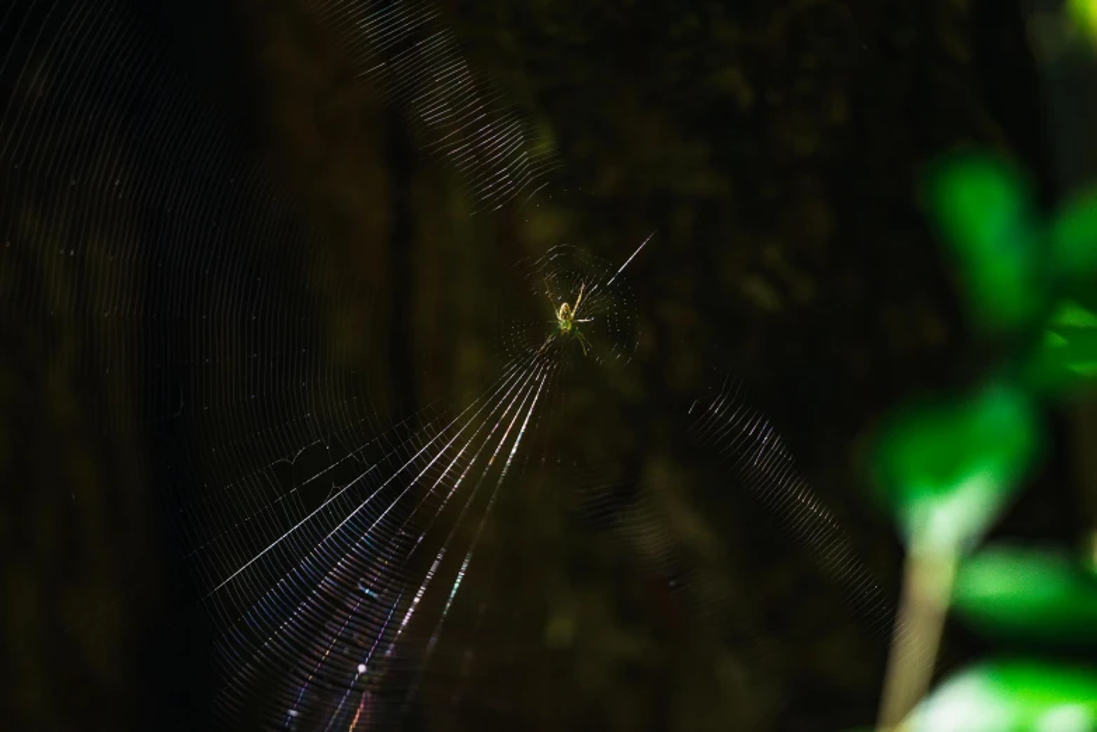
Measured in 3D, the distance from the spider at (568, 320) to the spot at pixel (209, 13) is 11.6 centimeters.
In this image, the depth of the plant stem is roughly 25.3 centimeters.
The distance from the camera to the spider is 31.1 centimeters.
